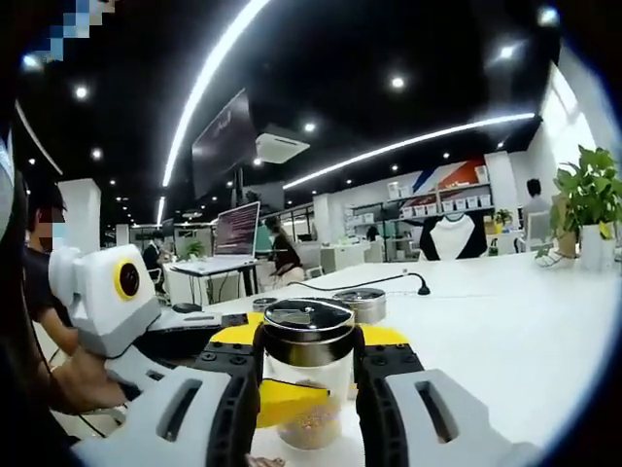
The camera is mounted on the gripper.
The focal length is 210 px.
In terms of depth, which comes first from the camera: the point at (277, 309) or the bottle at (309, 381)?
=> the bottle at (309, 381)
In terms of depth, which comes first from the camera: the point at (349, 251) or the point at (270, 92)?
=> the point at (270, 92)
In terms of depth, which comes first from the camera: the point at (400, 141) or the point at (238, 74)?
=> the point at (238, 74)
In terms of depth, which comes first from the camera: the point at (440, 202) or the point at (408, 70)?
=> the point at (408, 70)
